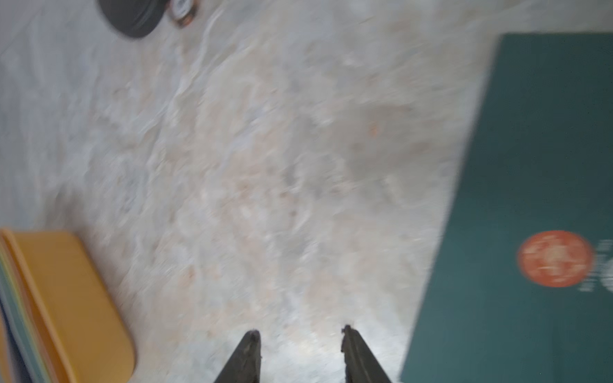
Q: nearer the camera? the spot at pixel [24, 10] or the spot at pixel [519, 66]
A: spot at pixel [519, 66]
Q: what is distance of the spot at pixel [397, 37] to the camera
Measure in millimeters. Just the number.
A: 173
Q: What is the depth value of the spot at pixel [522, 25] in millimeters? Just the number.
A: 148
Q: If I'm looking through this camera, how far away is the spot at pixel [180, 210] in millimeters? Just the number.
A: 252
